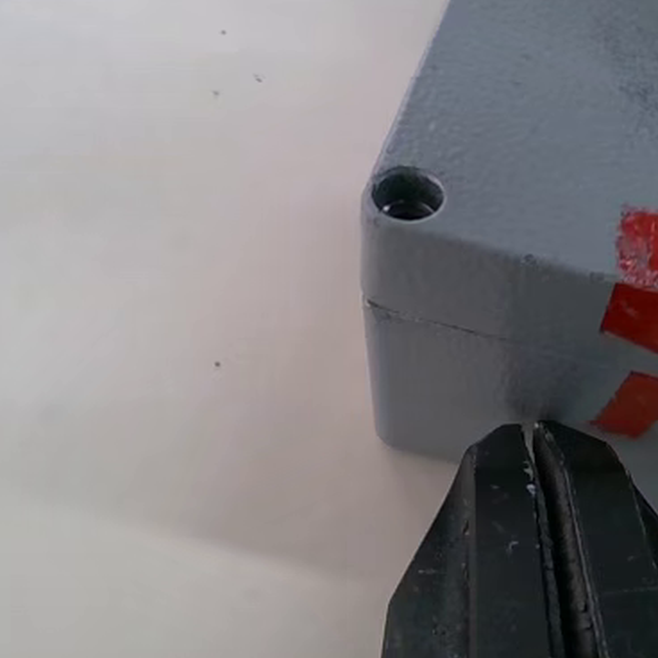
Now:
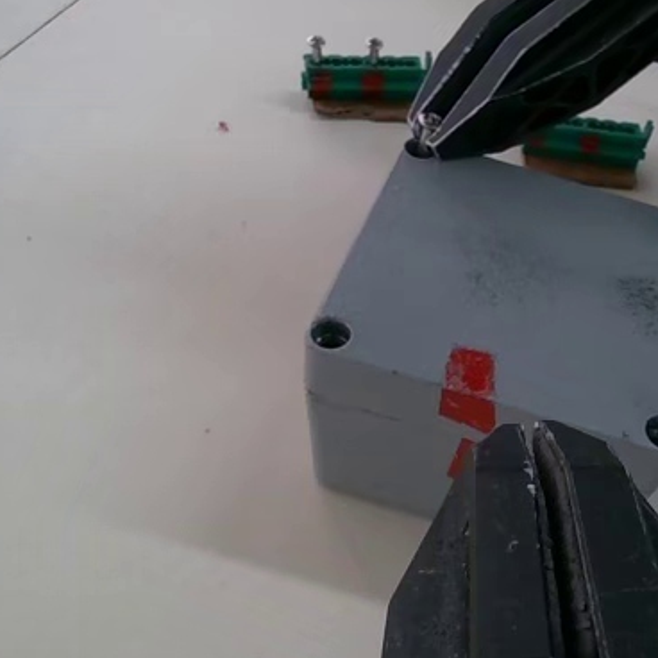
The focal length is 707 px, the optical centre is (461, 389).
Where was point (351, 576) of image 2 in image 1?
hidden
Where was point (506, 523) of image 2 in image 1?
on the gripper
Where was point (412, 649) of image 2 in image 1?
on the gripper
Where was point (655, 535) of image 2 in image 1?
on the gripper
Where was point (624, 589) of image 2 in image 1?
on the gripper
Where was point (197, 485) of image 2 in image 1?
[205, 449]
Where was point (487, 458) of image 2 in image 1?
on the gripper
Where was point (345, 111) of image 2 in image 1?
out of view
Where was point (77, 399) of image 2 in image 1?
[31, 328]
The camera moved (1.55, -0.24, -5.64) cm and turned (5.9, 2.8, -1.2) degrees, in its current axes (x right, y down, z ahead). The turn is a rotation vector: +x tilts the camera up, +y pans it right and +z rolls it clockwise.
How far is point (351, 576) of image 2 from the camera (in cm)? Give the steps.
Match in image 1: hidden, so can't triangulate
Depth by eye ≈ 15.8 cm
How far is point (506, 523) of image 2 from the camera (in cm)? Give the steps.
Match in image 1: it moves with the camera, so can't triangulate
Depth by eye ≈ 6.9 cm
